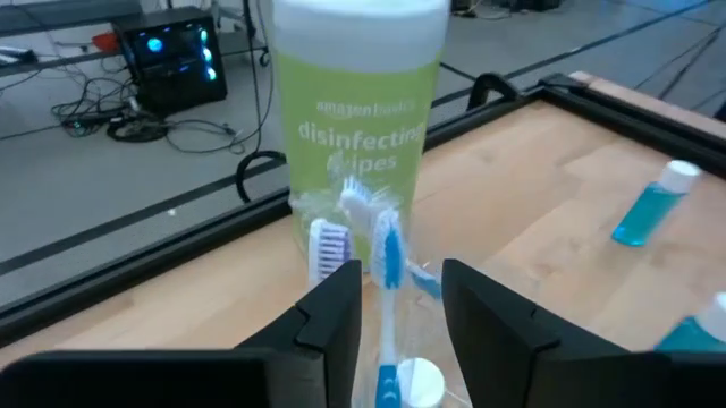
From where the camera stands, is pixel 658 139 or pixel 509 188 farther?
pixel 658 139

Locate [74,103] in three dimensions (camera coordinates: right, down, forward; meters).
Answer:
(-1.746, -0.623, 2.175)

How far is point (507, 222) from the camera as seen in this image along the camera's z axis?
0.380 metres

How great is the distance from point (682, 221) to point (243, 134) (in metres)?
2.026

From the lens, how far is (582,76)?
2.192 ft

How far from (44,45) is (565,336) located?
2.972 m

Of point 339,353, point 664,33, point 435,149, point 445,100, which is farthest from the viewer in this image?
point 664,33

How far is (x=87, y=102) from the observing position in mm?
2178

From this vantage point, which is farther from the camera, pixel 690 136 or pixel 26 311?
pixel 690 136

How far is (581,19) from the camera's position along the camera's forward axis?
163.98 inches

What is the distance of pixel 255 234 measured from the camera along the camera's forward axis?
1.151 feet

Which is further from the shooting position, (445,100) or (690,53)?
(690,53)

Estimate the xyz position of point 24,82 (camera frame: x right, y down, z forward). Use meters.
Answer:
(-2.241, -0.824, 2.389)

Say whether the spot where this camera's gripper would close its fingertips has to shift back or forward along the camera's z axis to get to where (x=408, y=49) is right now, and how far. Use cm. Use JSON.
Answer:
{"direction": "forward", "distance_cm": 8.8}

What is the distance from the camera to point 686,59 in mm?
3298

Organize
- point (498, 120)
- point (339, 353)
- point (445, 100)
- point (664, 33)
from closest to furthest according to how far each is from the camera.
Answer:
1. point (339, 353)
2. point (498, 120)
3. point (445, 100)
4. point (664, 33)

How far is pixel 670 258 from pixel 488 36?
12.250ft

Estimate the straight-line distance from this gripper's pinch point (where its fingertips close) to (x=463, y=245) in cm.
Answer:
25.9

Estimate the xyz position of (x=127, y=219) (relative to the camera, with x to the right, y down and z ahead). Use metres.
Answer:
(-1.014, 0.050, 1.550)

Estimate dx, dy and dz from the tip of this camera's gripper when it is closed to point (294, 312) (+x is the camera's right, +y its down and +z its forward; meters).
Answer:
(-0.024, 0.001, -0.038)

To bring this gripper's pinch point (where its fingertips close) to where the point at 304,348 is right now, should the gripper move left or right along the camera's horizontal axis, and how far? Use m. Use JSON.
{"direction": "left", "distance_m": 0.020}

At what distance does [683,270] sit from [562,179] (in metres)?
0.149

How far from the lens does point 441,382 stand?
0.529ft

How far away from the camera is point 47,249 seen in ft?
4.620

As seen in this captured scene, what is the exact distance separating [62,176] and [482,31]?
3633 millimetres

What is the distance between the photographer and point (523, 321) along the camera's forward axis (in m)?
0.067

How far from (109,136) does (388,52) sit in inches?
91.45
